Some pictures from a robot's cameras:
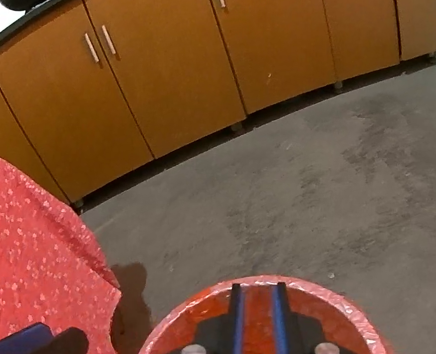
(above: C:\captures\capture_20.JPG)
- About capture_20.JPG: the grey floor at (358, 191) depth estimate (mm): 761
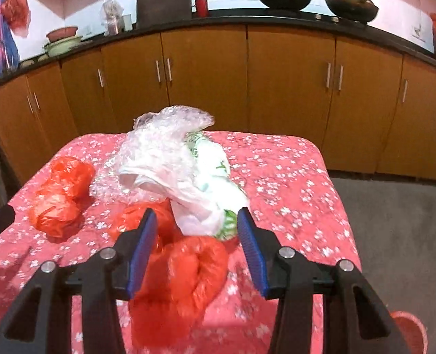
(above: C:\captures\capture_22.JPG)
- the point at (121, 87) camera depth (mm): 943
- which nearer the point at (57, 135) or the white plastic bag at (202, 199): white plastic bag at (202, 199)
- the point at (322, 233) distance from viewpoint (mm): 212
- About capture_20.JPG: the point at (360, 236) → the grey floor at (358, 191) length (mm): 154
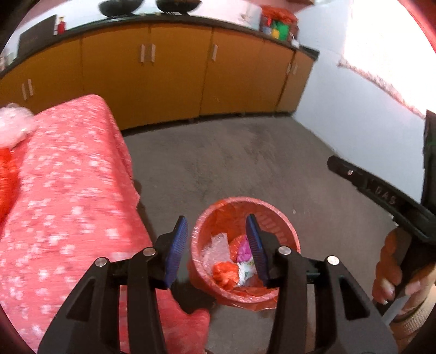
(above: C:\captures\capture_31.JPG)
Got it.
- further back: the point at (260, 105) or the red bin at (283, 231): point at (260, 105)
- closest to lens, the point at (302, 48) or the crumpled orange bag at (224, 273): crumpled orange bag at (224, 273)
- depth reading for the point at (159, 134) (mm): 1052
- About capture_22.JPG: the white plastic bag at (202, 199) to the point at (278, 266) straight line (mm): 94
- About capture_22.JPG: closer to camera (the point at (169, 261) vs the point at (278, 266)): point at (278, 266)
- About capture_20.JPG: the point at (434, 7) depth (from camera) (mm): 1064
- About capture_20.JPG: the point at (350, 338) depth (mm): 269
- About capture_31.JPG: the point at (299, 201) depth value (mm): 864
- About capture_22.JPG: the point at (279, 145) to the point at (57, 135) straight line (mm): 1328
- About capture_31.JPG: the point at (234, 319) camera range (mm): 441
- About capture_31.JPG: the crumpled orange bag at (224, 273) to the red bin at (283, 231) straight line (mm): 205
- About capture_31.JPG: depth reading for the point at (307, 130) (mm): 1584
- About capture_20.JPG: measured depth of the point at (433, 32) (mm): 1141
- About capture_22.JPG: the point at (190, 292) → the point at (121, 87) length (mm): 1093
